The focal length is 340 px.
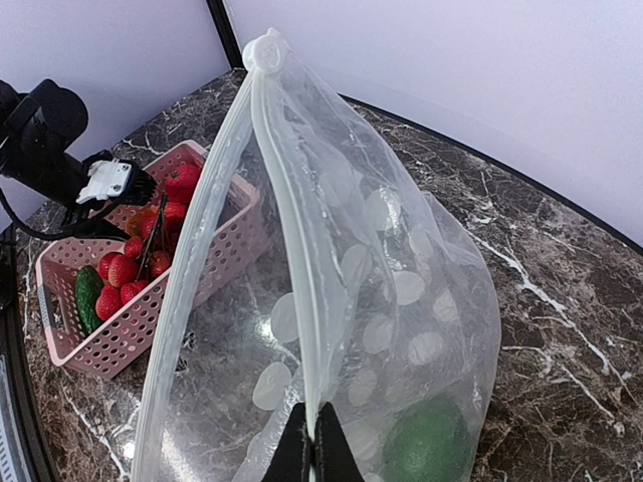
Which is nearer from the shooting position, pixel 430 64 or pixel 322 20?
pixel 430 64

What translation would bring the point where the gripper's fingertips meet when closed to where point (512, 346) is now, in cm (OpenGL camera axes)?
(19.4, -5.0, -19.1)

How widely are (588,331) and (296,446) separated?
35.6cm

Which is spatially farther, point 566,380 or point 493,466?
point 566,380

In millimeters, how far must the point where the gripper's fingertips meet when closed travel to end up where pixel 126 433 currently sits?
332

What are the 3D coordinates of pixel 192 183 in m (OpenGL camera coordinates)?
(-0.164, 0.080, -0.447)

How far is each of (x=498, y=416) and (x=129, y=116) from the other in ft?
2.999

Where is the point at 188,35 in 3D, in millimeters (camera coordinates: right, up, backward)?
(-314, 523, -728)

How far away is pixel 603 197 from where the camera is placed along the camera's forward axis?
338 millimetres

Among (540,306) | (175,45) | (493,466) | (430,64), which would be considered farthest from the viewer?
(175,45)

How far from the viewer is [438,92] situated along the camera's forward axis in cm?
46.5

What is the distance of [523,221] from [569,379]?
0.643 ft

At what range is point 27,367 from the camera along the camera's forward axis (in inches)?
14.72

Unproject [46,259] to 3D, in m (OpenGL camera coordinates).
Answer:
(-0.383, -0.026, -0.394)

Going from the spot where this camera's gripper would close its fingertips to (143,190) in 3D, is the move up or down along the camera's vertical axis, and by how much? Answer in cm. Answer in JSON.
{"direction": "up", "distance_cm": 10.6}

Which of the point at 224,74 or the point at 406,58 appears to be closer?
the point at 406,58

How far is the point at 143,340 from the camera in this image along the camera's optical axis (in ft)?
1.162

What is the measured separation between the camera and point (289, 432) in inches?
2.95

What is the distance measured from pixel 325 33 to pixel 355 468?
2.151ft

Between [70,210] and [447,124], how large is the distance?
0.539 meters

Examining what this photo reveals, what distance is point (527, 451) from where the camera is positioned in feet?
0.734

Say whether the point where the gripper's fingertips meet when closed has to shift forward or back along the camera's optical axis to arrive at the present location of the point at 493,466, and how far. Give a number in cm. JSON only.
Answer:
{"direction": "forward", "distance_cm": 13.2}

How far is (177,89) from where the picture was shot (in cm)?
78.6

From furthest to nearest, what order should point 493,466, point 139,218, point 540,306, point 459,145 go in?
point 459,145, point 139,218, point 540,306, point 493,466

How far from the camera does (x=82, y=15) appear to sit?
1.724ft

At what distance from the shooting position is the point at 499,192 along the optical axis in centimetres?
40.0

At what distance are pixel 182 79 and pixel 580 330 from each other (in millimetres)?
946
